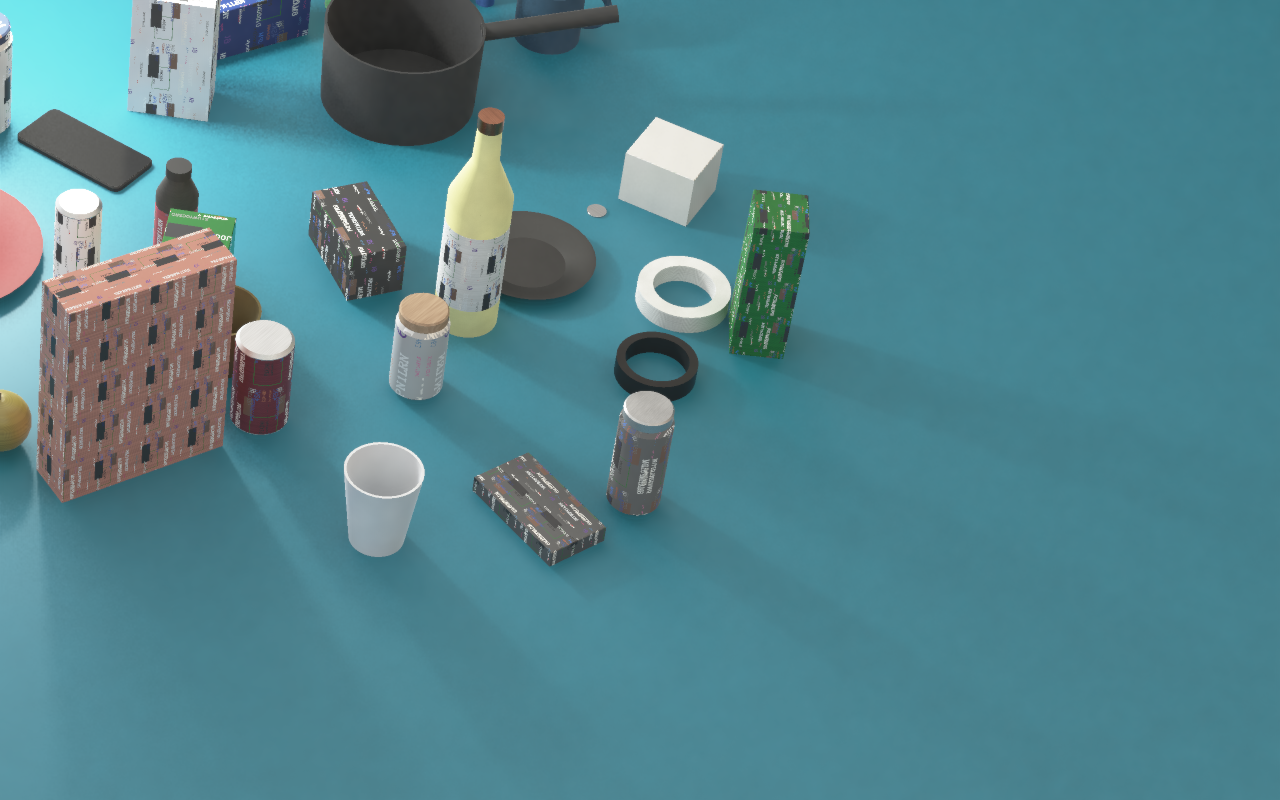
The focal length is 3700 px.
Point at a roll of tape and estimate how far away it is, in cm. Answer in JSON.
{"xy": [660, 347], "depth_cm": 435.3}
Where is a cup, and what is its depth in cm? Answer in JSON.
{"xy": [381, 496], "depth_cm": 397.3}
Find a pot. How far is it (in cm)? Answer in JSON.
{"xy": [416, 63], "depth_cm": 470.1}
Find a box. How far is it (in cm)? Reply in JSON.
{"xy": [539, 509], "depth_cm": 410.6}
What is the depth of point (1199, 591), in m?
4.18
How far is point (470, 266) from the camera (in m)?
4.26
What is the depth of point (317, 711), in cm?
387.1
